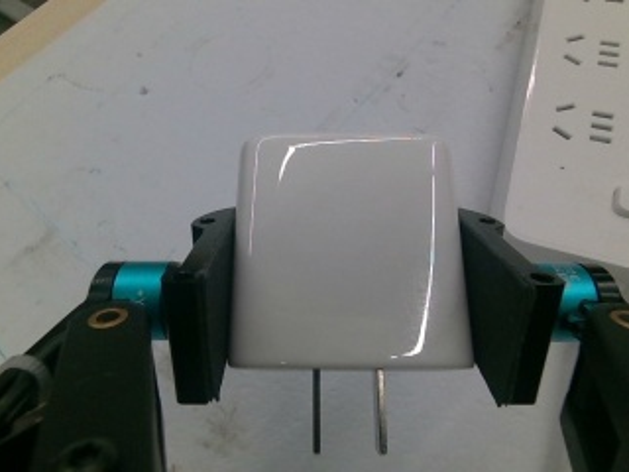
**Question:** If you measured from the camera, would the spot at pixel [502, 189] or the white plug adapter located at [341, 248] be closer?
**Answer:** white plug adapter located at [341, 248]

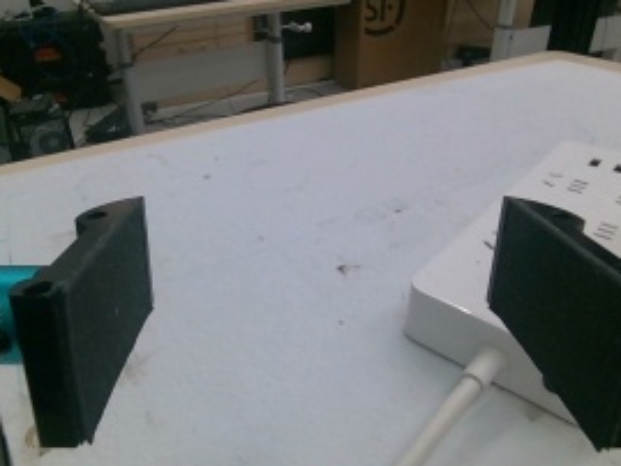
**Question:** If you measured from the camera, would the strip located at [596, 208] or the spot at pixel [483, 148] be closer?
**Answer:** strip located at [596, 208]

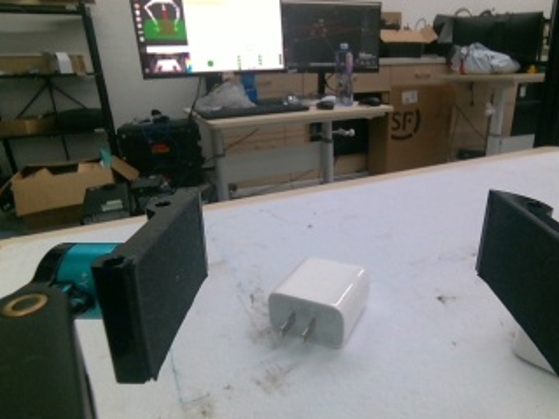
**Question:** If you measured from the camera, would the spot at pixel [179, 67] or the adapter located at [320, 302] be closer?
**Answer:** adapter located at [320, 302]

